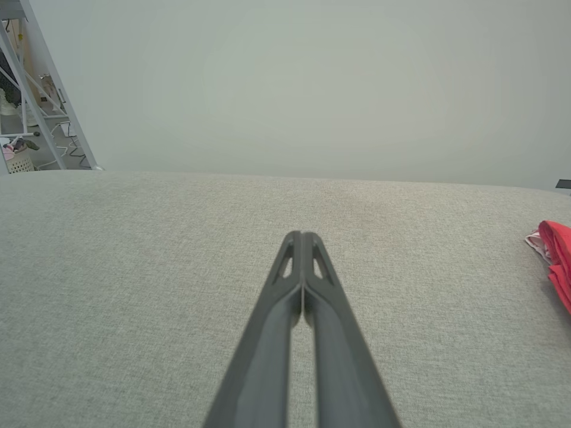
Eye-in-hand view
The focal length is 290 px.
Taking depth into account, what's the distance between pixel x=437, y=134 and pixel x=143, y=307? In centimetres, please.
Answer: ~57.9 cm
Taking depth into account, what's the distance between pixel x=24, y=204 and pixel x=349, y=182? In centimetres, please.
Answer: ~48.6 cm
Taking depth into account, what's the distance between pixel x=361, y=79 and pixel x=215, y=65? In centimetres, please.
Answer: ~29.8 cm
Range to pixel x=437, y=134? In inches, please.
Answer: ~22.4 in
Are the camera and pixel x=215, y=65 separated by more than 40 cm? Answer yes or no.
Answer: yes
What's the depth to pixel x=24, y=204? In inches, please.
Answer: ~16.7 in
